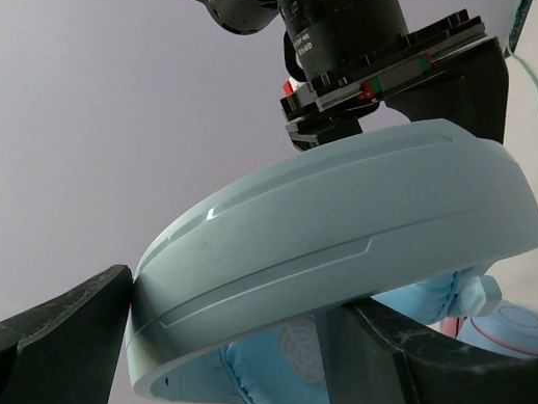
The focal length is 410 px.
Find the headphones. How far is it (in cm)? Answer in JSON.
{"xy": [373, 214], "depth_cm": 10.1}
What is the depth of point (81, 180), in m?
0.634
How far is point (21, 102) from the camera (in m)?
0.623
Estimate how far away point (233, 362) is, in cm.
17.6
